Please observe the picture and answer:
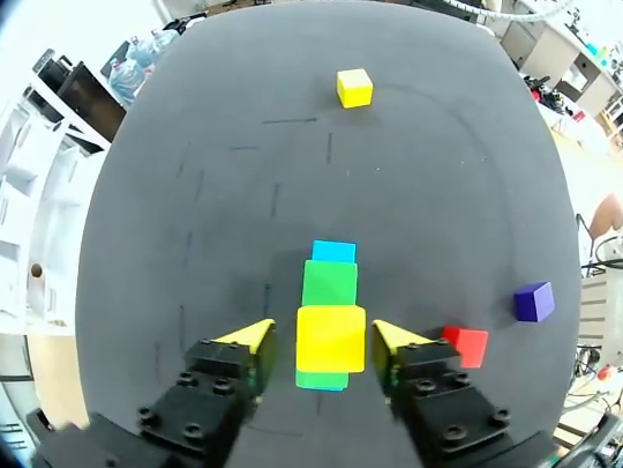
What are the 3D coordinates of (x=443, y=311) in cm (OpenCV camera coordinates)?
(11.1, 6.6, 17.6)

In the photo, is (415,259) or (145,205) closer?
(415,259)

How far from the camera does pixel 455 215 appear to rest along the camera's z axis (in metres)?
0.196

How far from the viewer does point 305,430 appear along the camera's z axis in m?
0.160

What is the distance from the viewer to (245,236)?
0.687ft

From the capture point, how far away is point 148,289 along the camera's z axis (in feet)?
0.673

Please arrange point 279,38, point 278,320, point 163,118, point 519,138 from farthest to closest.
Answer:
1. point 279,38
2. point 163,118
3. point 519,138
4. point 278,320

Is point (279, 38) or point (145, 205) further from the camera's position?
point (279, 38)

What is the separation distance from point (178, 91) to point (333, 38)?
246mm

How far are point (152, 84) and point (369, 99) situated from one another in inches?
14.41

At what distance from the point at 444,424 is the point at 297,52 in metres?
0.387

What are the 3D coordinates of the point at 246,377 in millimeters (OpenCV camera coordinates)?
(-23, 50, 73)

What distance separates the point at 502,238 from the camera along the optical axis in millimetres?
185

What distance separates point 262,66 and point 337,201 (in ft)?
0.748

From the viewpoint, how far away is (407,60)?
0.254 meters

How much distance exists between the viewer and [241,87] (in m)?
0.262

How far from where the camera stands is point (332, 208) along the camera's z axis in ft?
0.684

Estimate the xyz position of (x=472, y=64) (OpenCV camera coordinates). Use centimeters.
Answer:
(25.3, -27.1, 25.1)

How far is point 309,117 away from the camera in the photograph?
0.237 metres

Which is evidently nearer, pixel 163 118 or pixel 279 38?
pixel 163 118

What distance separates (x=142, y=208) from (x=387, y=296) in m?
0.271

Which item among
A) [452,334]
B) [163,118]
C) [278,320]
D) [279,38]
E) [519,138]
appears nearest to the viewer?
[452,334]

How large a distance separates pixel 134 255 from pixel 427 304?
0.296 metres
